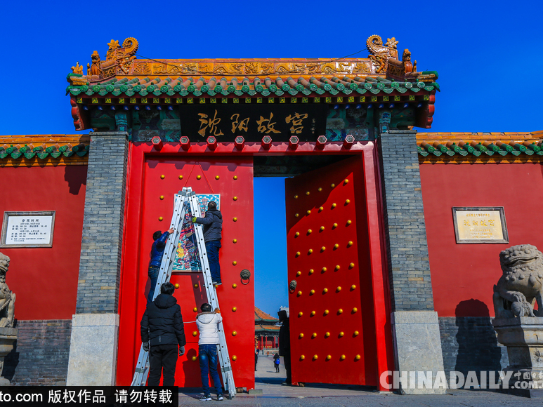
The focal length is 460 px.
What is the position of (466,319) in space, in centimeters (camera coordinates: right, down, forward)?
(312, 187, 748)

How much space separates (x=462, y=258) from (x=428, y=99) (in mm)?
2740

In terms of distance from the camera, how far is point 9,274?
24.3 ft

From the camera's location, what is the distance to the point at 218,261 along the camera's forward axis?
274 inches

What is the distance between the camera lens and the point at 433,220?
8040mm

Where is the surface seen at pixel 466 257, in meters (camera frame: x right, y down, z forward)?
(3.28, 0.91, 7.84)

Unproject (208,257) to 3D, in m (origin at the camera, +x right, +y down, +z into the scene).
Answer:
(-0.95, 0.82, 6.89)

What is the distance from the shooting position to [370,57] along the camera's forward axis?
29.2ft

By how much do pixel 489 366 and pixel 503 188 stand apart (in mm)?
3082

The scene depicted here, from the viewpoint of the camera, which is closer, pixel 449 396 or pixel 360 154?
pixel 449 396

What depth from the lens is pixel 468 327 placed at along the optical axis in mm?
7444

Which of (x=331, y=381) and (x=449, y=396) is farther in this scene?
(x=331, y=381)

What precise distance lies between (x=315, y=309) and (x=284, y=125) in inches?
120

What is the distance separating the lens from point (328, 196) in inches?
313

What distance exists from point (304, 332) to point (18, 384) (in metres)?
4.47

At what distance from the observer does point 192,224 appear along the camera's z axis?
714 cm

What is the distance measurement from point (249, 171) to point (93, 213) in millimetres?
2505

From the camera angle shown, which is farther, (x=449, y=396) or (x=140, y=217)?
(x=140, y=217)

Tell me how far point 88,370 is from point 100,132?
11.7 ft

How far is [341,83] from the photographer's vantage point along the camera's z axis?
288 inches

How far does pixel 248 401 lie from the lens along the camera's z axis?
219 inches
